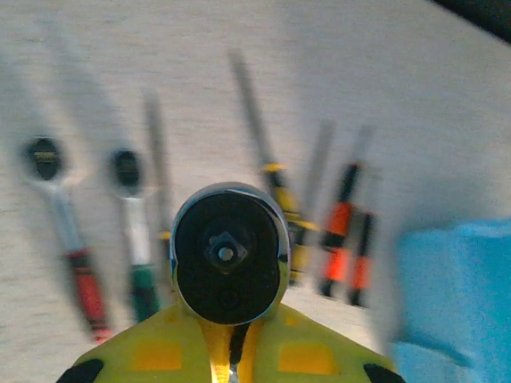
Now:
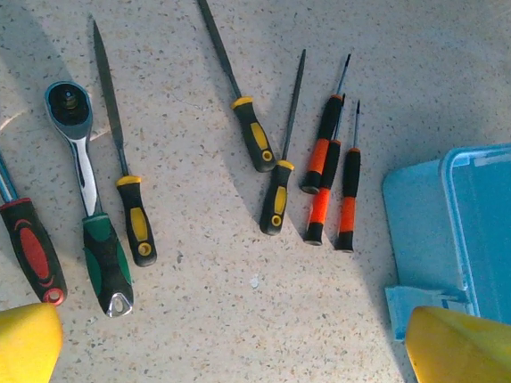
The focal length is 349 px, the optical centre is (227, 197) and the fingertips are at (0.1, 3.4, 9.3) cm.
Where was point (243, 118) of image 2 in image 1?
[273, 182]
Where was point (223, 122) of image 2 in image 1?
[256, 184]
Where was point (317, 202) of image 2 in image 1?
[334, 260]
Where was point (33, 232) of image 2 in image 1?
[90, 278]
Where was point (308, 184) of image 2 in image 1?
[327, 244]
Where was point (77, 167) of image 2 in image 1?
[129, 223]
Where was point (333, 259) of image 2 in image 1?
[345, 313]
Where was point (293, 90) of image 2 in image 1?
[319, 156]
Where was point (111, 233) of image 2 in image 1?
[155, 282]
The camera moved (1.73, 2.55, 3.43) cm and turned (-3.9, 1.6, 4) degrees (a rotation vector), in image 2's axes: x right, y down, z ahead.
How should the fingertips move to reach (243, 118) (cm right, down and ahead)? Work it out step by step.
Match in image 1: (273, 182)
Lens distortion: small
Corrected for the turn = (273, 182) rotated by (3.9, -1.6, -4) degrees = (261, 155)
Shift in y = 155 - 118 = 37 px
Pixels from centre = 155 - 197 = -42 px
Depth = (focal length * move down - pixels from centre * move ahead) / shift = (349 * 2.55 - (-42) * 3.43) / 37 = (889.95 - (-144.06)) / 37 = 1034.01 / 37 = 27.9 cm
Right of the camera = (x - centre x) * depth / focal length = (243 - 227) * 27.9 / 349 = 1.3 cm
Down from the camera = (y - centre y) * depth / focal length = (118 - 197) * 27.9 / 349 = -6.3 cm
From the fingertips = (right, down, depth) - fingertips = (1.3, -6.3, 27.9) - (0.1, 3.4, 9.3) = (1.2, -9.7, 18.6) cm
If I closed now, would that point be between the fingertips? no
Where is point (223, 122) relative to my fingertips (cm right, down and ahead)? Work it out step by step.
Match in image 1: (256, 184)
Lens distortion: small
Corrected for the turn = (256, 184) rotated by (3.9, -1.6, -4) degrees = (245, 159)
Shift in y = 159 - 122 = 37 px
Pixels from centre = 159 - 197 = -38 px
Depth = (focal length * move down - pixels from centre * move ahead) / shift = (349 * 2.55 - (-38) * 3.43) / 37 = (889.95 - (-130.34)) / 37 = 1020.29 / 37 = 27.6 cm
Right of the camera = (x - centre x) * depth / focal length = (223 - 227) * 27.6 / 349 = -0.3 cm
Down from the camera = (y - centre y) * depth / focal length = (122 - 197) * 27.6 / 349 = -5.9 cm
From the fingertips = (right, down, depth) - fingertips = (-0.3, -5.9, 27.6) - (0.1, 3.4, 9.3) = (-0.4, -9.3, 18.3) cm
If I closed now, would that point be between the fingertips? no
